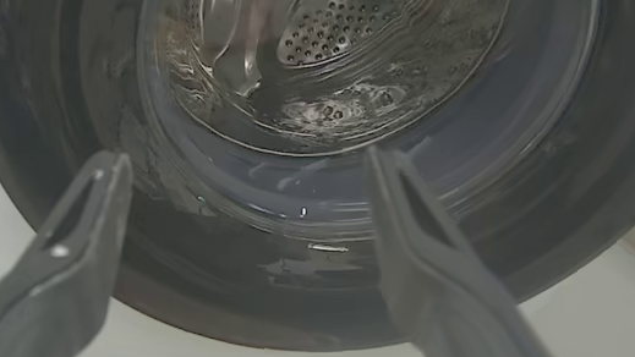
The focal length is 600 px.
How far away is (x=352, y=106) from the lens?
0.504m

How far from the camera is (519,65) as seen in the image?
46.8 cm

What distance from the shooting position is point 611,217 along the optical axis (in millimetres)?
492

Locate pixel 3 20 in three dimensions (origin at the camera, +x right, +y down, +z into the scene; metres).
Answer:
(-0.177, -0.089, 0.317)

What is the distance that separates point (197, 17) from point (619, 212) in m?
0.356

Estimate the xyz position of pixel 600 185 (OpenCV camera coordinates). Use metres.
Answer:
(0.215, 0.004, 0.480)

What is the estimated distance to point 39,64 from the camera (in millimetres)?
345

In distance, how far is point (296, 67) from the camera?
0.470 m

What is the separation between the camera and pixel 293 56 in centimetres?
46.3

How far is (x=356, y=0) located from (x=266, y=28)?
0.232 feet

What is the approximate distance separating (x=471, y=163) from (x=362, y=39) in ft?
0.443

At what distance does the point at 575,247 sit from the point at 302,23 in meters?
0.282

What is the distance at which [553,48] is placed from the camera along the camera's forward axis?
1.459 ft

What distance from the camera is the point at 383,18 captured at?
459 mm

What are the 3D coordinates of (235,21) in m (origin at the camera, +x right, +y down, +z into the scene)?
(-0.060, -0.115, 0.428)

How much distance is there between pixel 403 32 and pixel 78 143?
257mm

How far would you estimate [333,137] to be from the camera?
51.5cm

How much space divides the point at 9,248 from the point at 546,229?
42.7 cm
